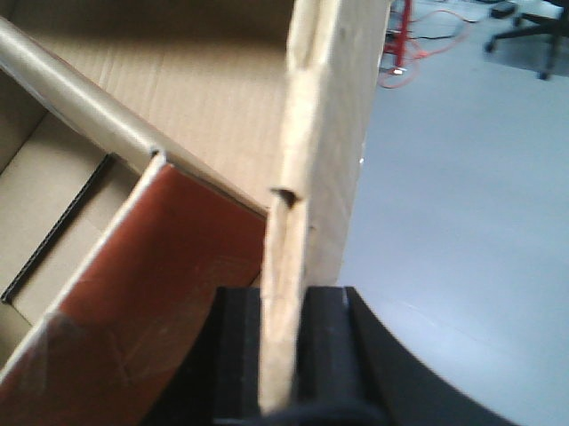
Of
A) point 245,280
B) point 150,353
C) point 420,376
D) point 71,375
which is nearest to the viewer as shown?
point 420,376

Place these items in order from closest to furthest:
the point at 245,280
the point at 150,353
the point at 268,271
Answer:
the point at 268,271, the point at 150,353, the point at 245,280

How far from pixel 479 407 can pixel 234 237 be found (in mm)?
135

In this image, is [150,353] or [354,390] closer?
[354,390]

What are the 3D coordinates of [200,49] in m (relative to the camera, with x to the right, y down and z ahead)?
(-0.057, -0.102, 0.299)

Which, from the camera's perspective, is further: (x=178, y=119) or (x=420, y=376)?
(x=178, y=119)

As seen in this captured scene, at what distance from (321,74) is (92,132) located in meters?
0.152

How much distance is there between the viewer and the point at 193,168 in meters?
0.163

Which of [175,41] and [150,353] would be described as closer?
[150,353]

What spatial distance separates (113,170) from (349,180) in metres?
0.191

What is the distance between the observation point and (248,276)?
0.229 m

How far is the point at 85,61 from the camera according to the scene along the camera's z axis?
0.319 metres

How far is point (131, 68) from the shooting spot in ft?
1.016

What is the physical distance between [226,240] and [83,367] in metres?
0.069

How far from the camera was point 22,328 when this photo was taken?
30.0 centimetres

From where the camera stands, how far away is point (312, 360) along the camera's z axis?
83mm

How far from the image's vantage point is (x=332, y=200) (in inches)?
5.61

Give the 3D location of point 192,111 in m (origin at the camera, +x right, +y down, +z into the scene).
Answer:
(-0.062, -0.059, 0.294)

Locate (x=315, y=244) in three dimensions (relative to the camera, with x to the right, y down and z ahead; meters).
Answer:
(0.008, 0.011, 0.111)

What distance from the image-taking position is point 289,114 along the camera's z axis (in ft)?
0.319

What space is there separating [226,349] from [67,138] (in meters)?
0.300

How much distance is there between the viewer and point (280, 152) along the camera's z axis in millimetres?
96

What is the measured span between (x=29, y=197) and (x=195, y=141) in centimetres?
14.1
